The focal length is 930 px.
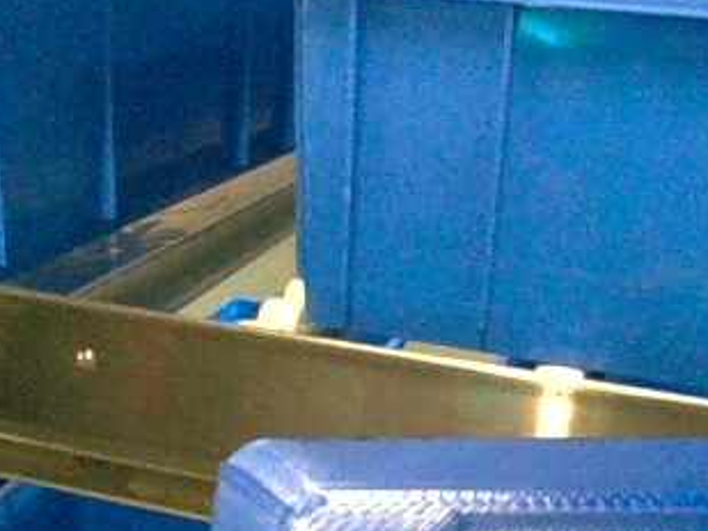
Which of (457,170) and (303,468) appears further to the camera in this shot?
(457,170)

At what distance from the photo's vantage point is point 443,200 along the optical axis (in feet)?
1.33

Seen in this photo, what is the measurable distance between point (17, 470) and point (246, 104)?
0.35m

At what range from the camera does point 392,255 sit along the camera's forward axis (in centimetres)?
42.4

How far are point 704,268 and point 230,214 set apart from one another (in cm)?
32.7

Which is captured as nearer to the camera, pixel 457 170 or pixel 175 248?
pixel 457 170

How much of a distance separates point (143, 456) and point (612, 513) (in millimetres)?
368

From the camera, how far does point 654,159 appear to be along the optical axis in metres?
0.37

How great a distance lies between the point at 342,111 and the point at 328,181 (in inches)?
1.31

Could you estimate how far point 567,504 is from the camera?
0.07 meters

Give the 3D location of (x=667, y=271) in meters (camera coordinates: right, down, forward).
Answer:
(0.133, 0.002, 0.383)

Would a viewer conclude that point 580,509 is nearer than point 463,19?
Yes

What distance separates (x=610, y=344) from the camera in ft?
1.32

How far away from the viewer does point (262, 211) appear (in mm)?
638

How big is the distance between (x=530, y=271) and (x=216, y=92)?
33.1 cm

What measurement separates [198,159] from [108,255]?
0.475ft

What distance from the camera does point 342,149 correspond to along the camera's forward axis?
1.355ft

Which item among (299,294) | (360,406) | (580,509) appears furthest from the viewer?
(299,294)

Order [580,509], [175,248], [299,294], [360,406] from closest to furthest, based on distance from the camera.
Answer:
[580,509]
[360,406]
[299,294]
[175,248]

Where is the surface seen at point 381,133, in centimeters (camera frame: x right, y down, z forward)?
(1.3, -5.6, 40.5)

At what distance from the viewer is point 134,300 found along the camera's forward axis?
49.1 centimetres

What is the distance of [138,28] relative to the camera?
55.0cm

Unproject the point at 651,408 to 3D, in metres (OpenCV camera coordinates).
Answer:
(0.108, 0.052, 0.328)
